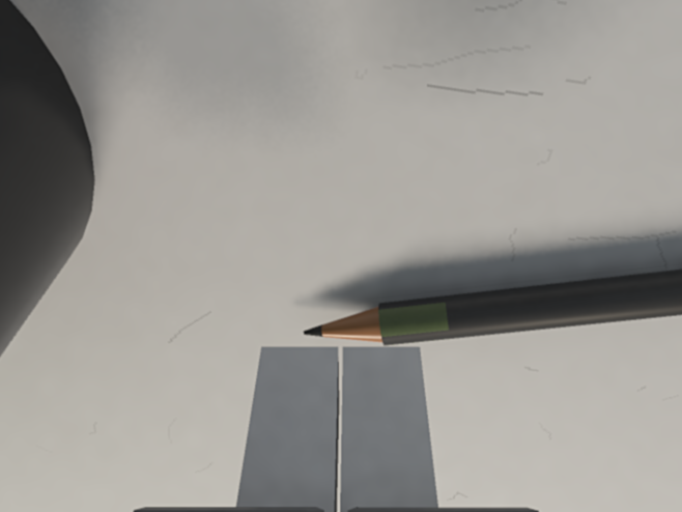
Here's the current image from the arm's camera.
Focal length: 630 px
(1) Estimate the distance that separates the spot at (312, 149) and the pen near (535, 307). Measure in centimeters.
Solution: 5.6 centimeters
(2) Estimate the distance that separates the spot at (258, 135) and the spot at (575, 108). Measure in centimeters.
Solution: 5.8 centimeters
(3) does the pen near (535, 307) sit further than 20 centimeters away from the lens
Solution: No
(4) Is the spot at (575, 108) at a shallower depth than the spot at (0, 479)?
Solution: Yes
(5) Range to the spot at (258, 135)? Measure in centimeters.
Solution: 12.0 centimeters
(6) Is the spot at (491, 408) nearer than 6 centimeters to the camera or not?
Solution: No
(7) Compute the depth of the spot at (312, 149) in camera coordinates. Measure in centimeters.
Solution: 12.1 centimeters
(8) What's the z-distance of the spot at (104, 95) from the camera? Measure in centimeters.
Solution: 11.7 centimeters
